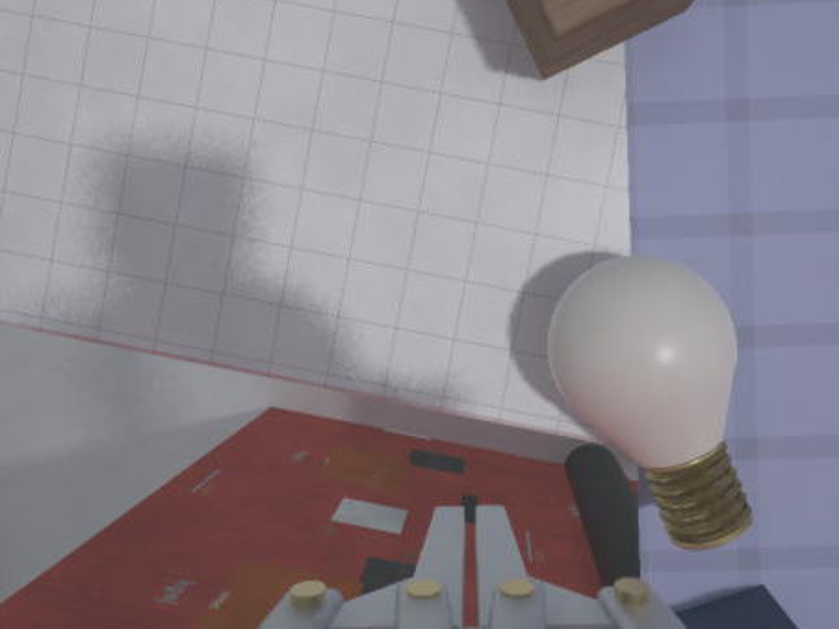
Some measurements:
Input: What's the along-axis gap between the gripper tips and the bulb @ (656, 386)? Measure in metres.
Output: roughly 0.052 m
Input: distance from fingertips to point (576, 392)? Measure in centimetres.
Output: roughly 7.2 cm
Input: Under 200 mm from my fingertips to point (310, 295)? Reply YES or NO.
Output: YES
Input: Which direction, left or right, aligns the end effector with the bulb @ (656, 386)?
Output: right
